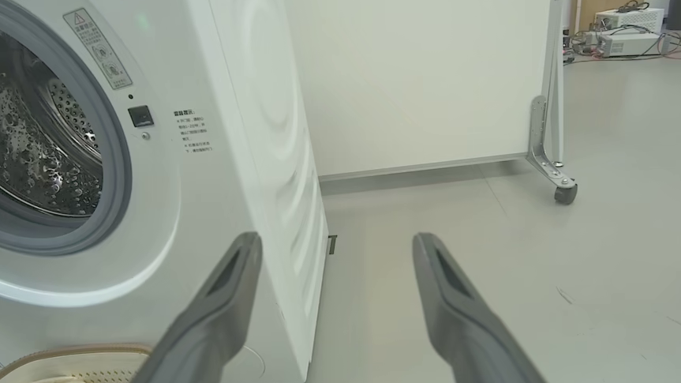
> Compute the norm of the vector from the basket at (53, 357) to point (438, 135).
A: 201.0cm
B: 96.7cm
B
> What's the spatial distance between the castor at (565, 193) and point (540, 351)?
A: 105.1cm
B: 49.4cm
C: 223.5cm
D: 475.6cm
B
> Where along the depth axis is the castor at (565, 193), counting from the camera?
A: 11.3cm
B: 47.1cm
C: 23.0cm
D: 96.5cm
D
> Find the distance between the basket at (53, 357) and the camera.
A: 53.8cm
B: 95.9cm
A
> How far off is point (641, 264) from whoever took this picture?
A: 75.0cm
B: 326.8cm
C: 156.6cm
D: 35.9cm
A
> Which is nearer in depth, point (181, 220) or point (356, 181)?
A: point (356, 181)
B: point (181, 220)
B
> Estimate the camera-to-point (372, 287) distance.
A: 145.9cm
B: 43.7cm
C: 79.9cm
C
